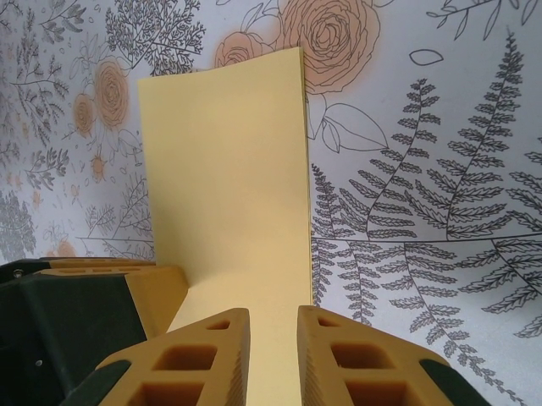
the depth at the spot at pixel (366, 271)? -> 12.0 centimeters.
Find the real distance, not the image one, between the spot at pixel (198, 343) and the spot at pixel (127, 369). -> 1.5 centimeters.
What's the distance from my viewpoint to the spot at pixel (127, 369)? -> 6.2 centimeters.
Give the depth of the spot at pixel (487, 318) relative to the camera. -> 9.8 centimeters.
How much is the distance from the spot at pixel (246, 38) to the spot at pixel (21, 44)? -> 25.2 centimeters.
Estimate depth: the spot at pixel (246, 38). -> 13.5 centimeters.
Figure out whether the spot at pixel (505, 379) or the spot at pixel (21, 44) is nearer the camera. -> The spot at pixel (505, 379).
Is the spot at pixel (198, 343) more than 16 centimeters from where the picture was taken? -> No.
